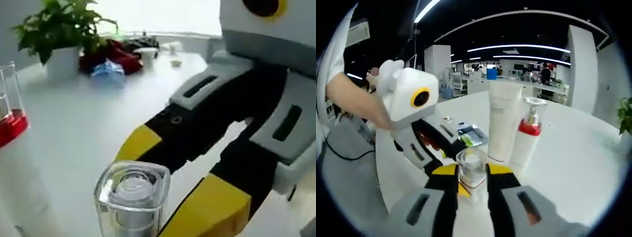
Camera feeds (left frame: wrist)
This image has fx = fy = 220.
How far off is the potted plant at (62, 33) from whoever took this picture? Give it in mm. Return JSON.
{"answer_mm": 642}
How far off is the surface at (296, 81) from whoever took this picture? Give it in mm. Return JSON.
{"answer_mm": 100}
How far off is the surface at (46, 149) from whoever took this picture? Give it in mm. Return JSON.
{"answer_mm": 323}
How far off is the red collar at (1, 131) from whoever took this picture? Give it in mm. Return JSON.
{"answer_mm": 108}
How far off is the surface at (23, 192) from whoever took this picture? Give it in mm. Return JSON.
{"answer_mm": 123}
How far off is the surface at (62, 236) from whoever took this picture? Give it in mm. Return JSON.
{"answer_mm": 171}
